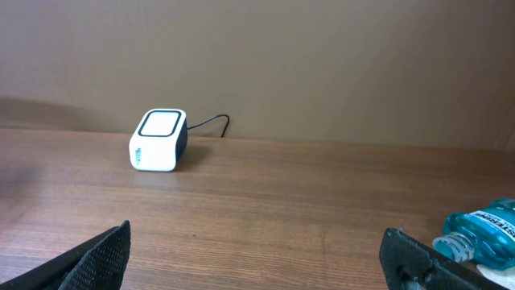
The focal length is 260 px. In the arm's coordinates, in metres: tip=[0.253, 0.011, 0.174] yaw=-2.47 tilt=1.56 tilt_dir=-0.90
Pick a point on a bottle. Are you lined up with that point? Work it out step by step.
Bottle: pixel (478, 240)
Going straight down, the gripper lands: below the image
Offset right in the image ≈ 0.257 m
Offset up in the image ≈ 0.152 m
Image right, in the arm's axes = (cos(yaw), sin(yaw)) = (cos(-2.47), sin(-2.47)) = (-0.783, -0.622)
Image up, in the arm's axes = (-sin(yaw), cos(yaw)) = (0.622, -0.783)
Move = offset right · image right + offset up · image up = 0.257 · (-0.783, -0.622) + 0.152 · (0.622, -0.783) = (-0.107, -0.279) m
Target = tip + move = (0.253, 0.011) + (-0.107, -0.279) = (0.146, -0.268) m
Distance to move = √((-0.107)² + (-0.279)²) = 0.299 m
Lined up (within 0.02 m)? 0.299 ≥ 0.02, so no
